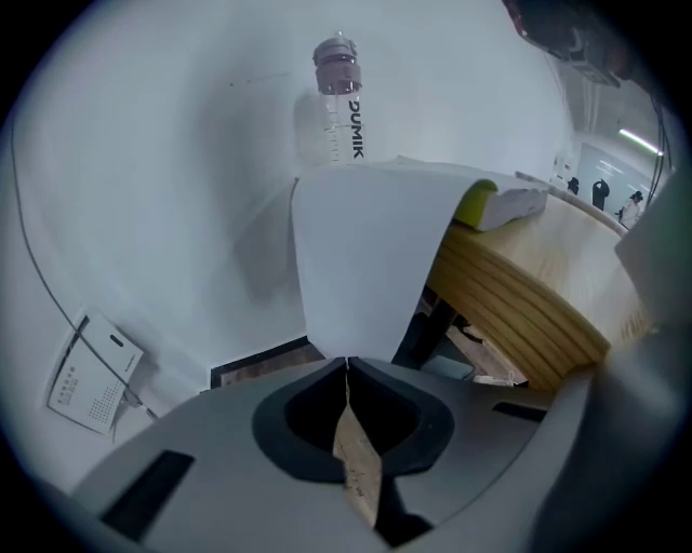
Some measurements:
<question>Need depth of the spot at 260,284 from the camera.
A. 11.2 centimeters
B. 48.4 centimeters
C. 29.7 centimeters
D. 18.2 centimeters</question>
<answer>B</answer>
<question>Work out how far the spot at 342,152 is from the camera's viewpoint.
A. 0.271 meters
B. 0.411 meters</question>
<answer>A</answer>
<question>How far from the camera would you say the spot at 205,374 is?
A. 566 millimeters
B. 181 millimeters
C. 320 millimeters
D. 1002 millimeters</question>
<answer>A</answer>
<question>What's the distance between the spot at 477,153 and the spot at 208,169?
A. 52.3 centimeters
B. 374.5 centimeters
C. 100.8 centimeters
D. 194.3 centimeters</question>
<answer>C</answer>
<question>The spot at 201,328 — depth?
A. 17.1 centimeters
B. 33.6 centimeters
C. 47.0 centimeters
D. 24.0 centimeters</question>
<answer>C</answer>
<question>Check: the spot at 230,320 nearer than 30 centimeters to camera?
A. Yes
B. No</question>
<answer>B</answer>
